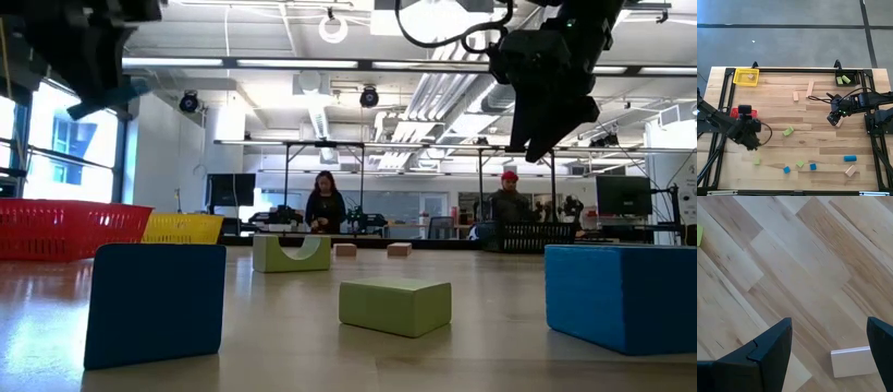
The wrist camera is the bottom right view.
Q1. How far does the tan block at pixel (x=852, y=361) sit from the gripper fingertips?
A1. 135 mm

